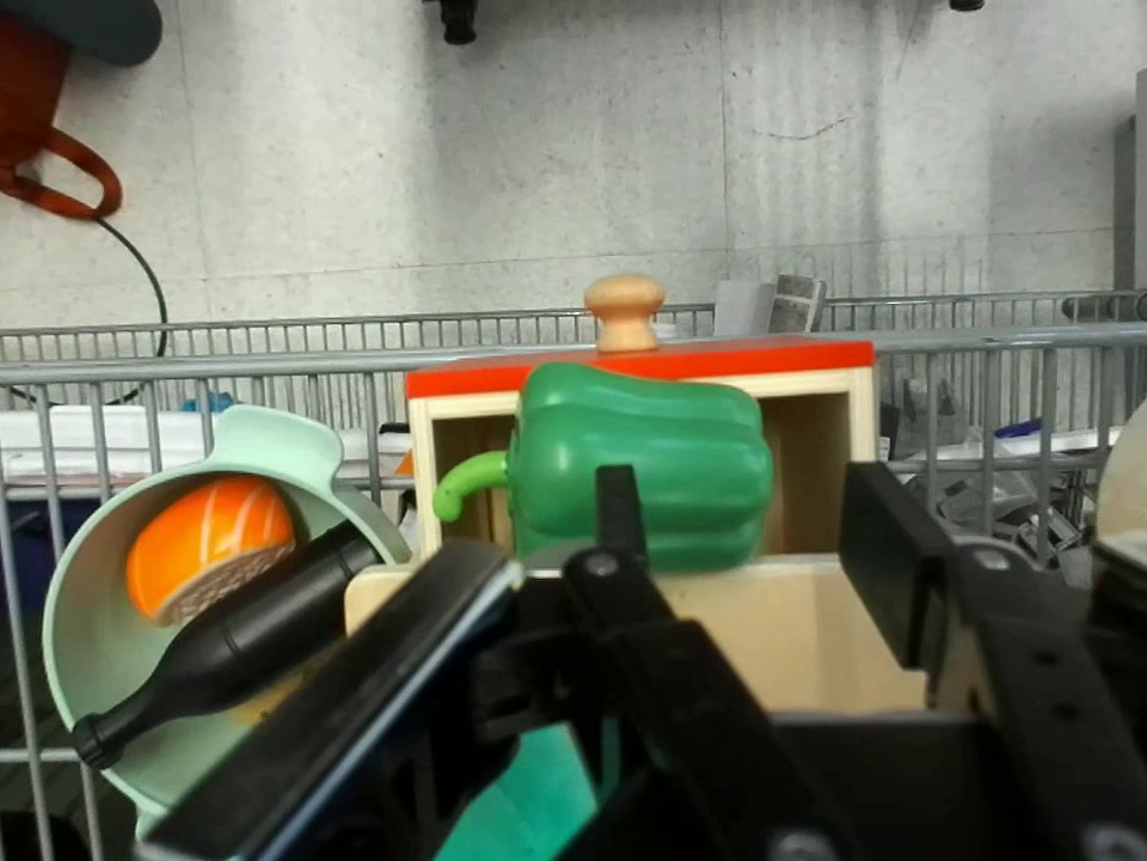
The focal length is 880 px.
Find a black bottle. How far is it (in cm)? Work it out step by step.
Position in the image: (247, 641)
Edge pixels: (79, 753), (376, 555)
Span in pixels = √((376 − 79)² + (753 − 555)²) = 357 px
Actual span ≈ 10.6 cm
Distance from the camera = focal length × actual span ÷ span in pixels = 880 × 10.6 ÷ 357 = 26.1 cm
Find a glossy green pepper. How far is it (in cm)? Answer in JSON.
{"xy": [599, 420], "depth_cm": 18.3}
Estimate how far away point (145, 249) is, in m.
0.999
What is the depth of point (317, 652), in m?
0.281
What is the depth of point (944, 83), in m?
0.958
